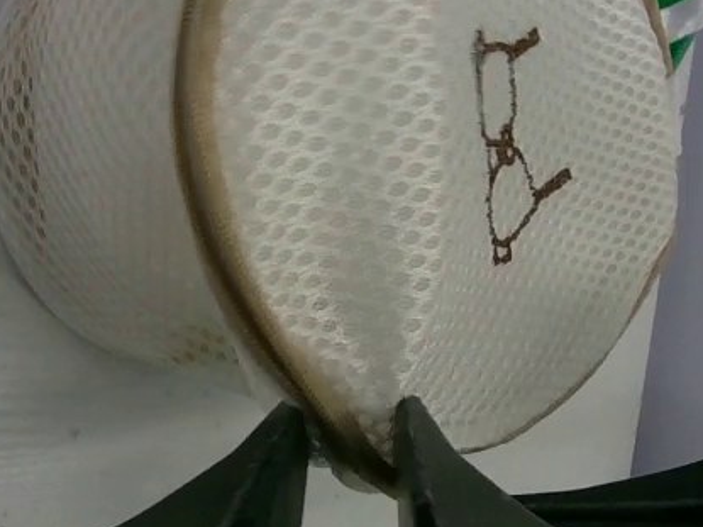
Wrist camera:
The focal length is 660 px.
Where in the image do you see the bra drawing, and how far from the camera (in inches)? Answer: column 514, row 158, 6.0 inches
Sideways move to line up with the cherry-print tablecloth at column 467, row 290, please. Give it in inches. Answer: not found
